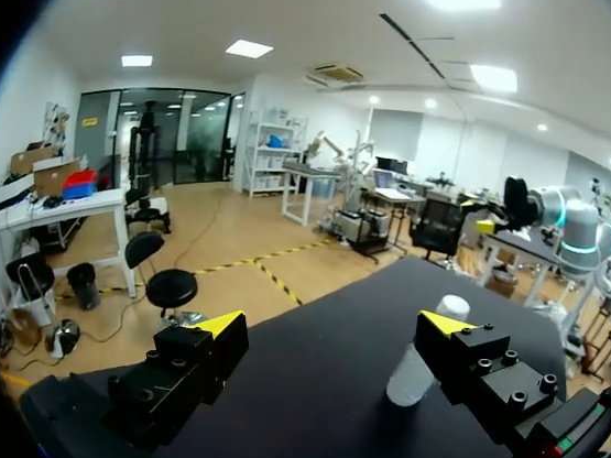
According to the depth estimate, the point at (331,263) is 7.6 ft from the camera.
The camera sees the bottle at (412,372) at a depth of 0.8 ft.
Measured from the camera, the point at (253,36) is 6.7 ft away.
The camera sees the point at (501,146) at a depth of 8.8 ft.
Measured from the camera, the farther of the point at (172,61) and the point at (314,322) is the point at (172,61).
